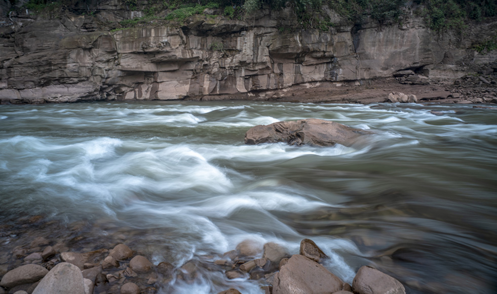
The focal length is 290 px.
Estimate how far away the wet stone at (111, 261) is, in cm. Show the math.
Opposite edges: (101, 264), (118, 264)
Actual span ≈ 14.1 cm
Span in pixels = 118 - 101 = 17 px
Distance from the camera = focal length × actual span / span in pixels = 290 × 14.1 / 17 = 240.5 cm
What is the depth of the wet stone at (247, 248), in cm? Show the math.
Opposite edges: (235, 247), (262, 247)
Actual span ≈ 24.9 cm
Span in pixels = 262 - 235 = 27 px
Distance from the camera = focal length × actual span / span in pixels = 290 × 24.9 / 27 = 267.4 cm
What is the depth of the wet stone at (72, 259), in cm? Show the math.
Opposite edges: (61, 252), (84, 263)
Actual span ≈ 20.6 cm
Span in pixels = √((84 - 61)² + (263 - 252)²) = 25 px
Distance from the camera = focal length × actual span / span in pixels = 290 × 20.6 / 25 = 239.0 cm
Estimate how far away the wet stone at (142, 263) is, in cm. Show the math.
Opposite edges: (128, 264), (152, 264)
Actual span ≈ 18.6 cm
Span in pixels = 152 - 128 = 24 px
Distance from the camera = focal length × actual span / span in pixels = 290 × 18.6 / 24 = 224.8 cm
